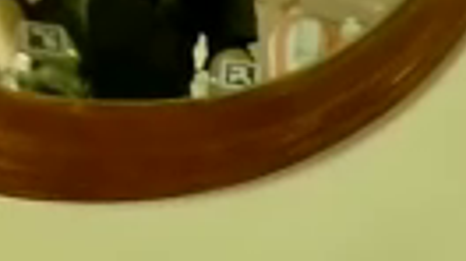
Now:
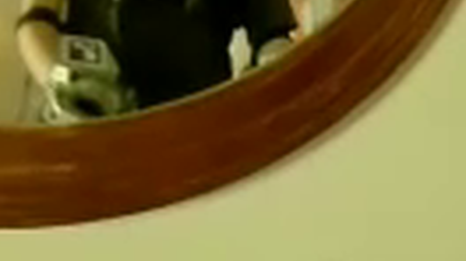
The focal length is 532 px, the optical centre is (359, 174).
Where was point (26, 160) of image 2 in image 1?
[33, 130]
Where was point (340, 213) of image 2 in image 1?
[325, 231]
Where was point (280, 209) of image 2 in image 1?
[270, 220]
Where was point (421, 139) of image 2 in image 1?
[410, 171]
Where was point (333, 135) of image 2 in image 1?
[330, 155]
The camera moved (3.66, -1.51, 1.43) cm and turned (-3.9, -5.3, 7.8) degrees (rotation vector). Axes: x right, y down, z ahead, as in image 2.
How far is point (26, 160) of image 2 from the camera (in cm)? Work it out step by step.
Match in image 1: (33, 130)
Lens distortion: too large to triangulate
Depth: about 32.7 cm
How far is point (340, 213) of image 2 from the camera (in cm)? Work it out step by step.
Match in image 1: (325, 231)
Lens distortion: small
Without the rotation = (325, 231) rotated by (3.9, 5.3, -7.8) degrees = (380, 195)
Disparity in x = 380 - 340 = 40 px
Pixels from centre = 380 - 359 = 21 px
Depth = (focal length * move right - pixels from centre * move ahead) / disparity = (532 * 3.66 - 21 * 1.43) / 40 = (1947.12 - 30.03) / 40 = 1917.09 / 40 = 47.9 cm
